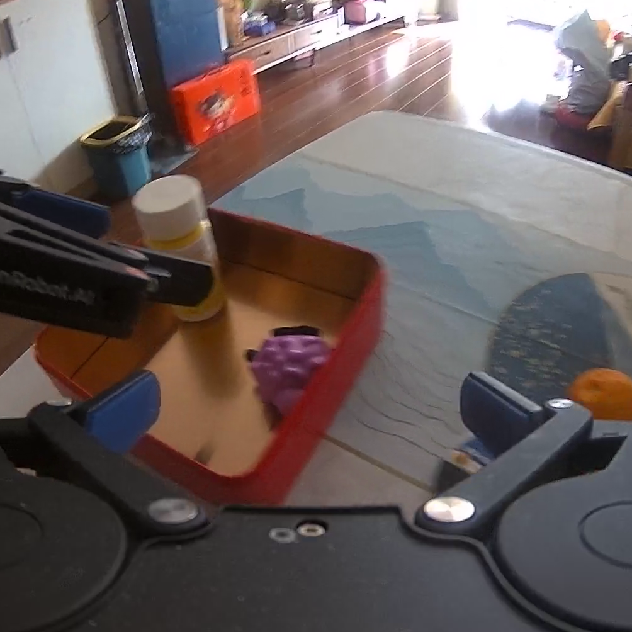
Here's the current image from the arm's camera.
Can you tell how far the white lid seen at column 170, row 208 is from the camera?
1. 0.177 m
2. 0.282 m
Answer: 2.
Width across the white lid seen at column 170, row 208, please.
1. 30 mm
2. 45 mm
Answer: 2.
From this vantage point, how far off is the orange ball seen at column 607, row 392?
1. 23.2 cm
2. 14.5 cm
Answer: 1.
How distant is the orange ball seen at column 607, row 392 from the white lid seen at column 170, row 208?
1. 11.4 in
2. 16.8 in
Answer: 1.
